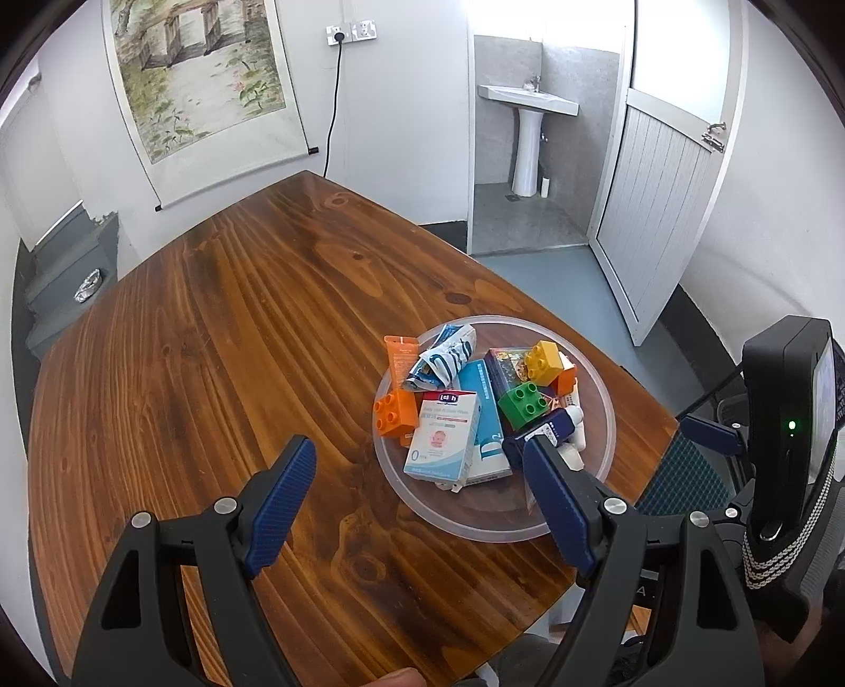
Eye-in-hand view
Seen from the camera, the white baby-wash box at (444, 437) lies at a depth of 24.2 centimeters.
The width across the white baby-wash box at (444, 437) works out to 4.7 centimeters.
